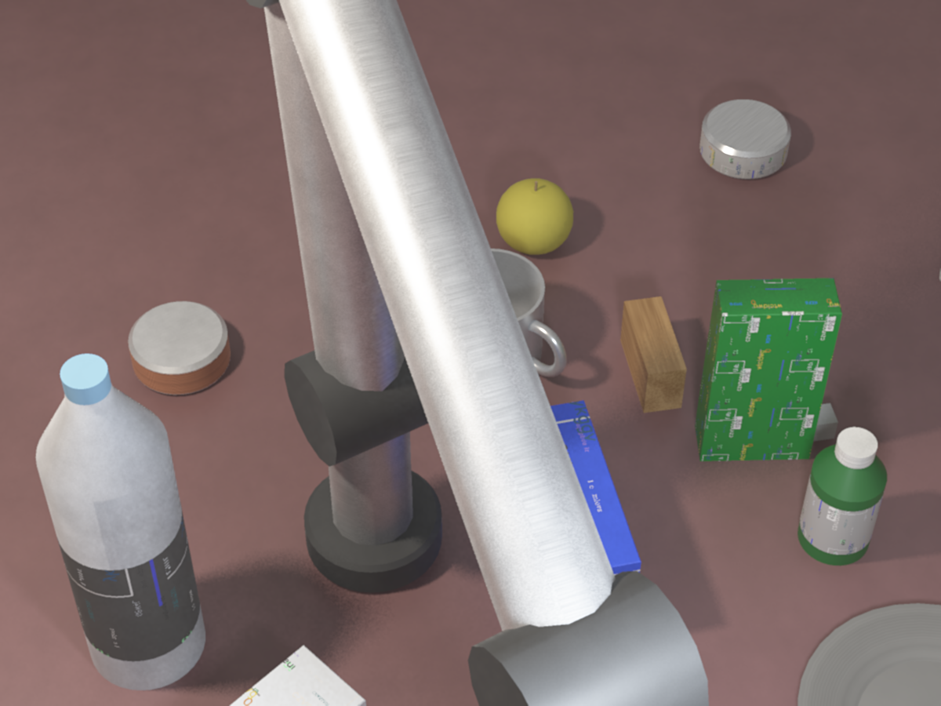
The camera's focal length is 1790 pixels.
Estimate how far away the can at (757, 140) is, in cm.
168.8
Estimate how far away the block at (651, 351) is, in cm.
155.4
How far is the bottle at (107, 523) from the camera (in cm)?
120.8
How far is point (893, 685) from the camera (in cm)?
134.3
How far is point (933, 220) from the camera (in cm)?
168.6
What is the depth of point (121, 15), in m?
1.894
